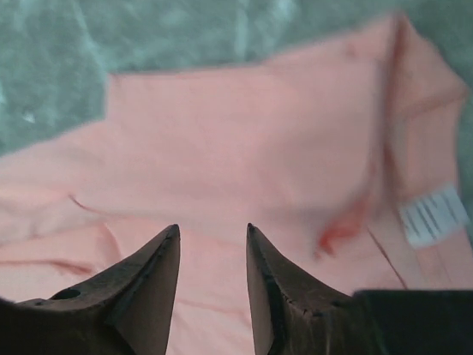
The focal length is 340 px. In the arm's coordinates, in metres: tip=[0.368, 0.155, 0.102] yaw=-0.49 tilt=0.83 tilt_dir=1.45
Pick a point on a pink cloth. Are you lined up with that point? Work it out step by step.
Pink cloth: at (307, 143)
Going straight down, the gripper lands at: (253, 212)
Gap right in the picture ≈ 0.031 m
Gap up in the picture ≈ 0.042 m
Picture right, in the arm's axes = (cos(yaw), sin(yaw)) = (cos(-0.49), sin(-0.49)) = (0.882, -0.471)
Picture up, in the arm's axes = (-sin(yaw), cos(yaw)) = (0.471, 0.882)
Move = gap right × picture right + gap up × picture up = 0.031 × (0.882, -0.471) + 0.042 × (0.471, 0.882) = (0.047, 0.022) m
Goal = tip + move = (0.368, 0.155) + (0.047, 0.022) = (0.415, 0.177) m
Distance to move = √(0.047² + 0.022²) = 0.052 m
Lined up (within 0.02 m)? 0.052 ≥ 0.02, so no
